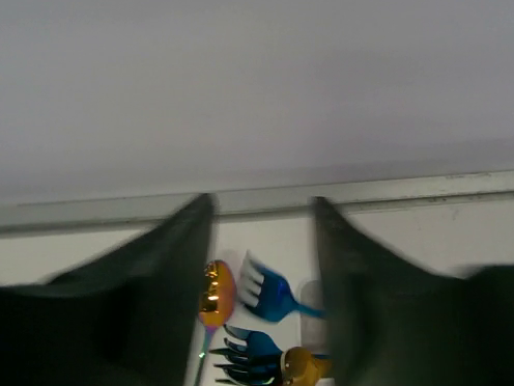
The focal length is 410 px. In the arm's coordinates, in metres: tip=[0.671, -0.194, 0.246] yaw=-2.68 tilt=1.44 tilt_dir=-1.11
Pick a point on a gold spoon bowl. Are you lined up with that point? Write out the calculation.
Gold spoon bowl: pixel (215, 293)
Going straight down, the gripper lands at: (274, 312)
Error right in the picture ≈ -0.047 m
Error up in the picture ≈ 0.012 m
Picture right, in the arm's axes = (cos(yaw), sin(yaw)) = (cos(-2.68), sin(-2.68)) = (-0.895, -0.445)
Picture up, in the arm's axes = (-sin(yaw), cos(yaw)) = (0.445, -0.895)
Move = error right × picture right + error up × picture up = -0.047 × (-0.895, -0.445) + 0.012 × (0.445, -0.895) = (0.047, 0.010) m
New position = tip + move = (0.671, -0.194) + (0.047, 0.010) = (0.718, -0.184) m
Distance to move = √(0.047² + 0.010²) = 0.048 m
Lined up (within 0.02 m)? 0.048 ≥ 0.02, so no
